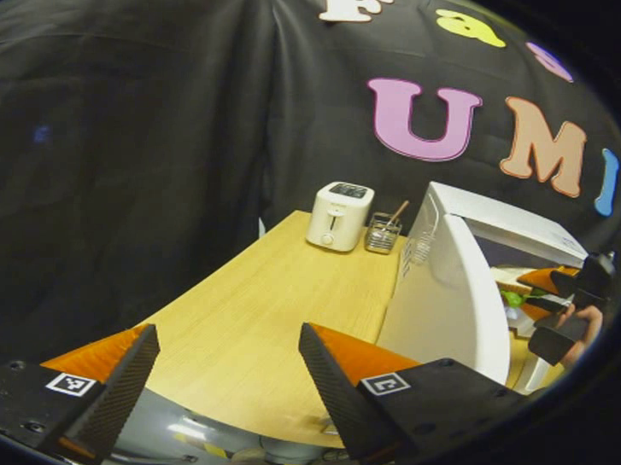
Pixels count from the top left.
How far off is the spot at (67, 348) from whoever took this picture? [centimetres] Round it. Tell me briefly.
Along the camera's viewing axis, the spot at (67, 348) is 34 cm out.
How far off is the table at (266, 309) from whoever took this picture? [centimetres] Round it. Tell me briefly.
Along the camera's viewing axis, the table at (266, 309) is 45 cm out.
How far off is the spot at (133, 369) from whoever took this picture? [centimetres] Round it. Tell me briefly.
Along the camera's viewing axis, the spot at (133, 369) is 8 cm out.
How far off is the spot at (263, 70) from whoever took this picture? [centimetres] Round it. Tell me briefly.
Along the camera's viewing axis, the spot at (263, 70) is 67 cm out.
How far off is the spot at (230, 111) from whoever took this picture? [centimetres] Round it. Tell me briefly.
Along the camera's viewing axis, the spot at (230, 111) is 62 cm out.
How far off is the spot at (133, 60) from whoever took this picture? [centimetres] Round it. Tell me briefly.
Along the camera's viewing axis, the spot at (133, 60) is 33 cm out.
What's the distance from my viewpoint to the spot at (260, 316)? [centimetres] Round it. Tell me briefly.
In camera coordinates, the spot at (260, 316) has a depth of 43 cm.
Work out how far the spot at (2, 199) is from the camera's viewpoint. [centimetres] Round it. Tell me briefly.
From where the picture was taken, the spot at (2, 199) is about 19 cm away.
